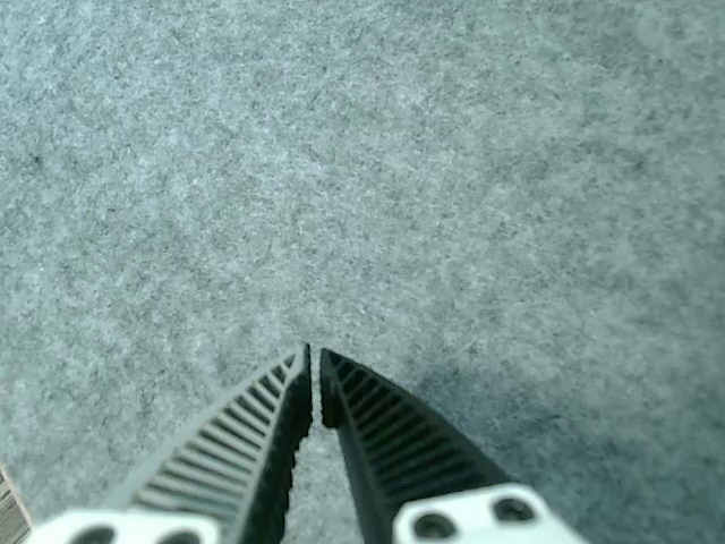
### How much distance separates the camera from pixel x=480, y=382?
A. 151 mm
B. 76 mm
A

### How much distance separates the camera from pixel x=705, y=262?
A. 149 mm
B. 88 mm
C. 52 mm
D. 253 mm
A

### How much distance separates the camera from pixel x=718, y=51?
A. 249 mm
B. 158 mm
B

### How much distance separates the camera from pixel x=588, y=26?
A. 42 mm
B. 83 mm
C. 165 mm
C

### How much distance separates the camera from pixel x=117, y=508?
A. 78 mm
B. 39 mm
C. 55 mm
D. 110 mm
A

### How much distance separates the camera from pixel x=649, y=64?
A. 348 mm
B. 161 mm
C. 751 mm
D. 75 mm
B

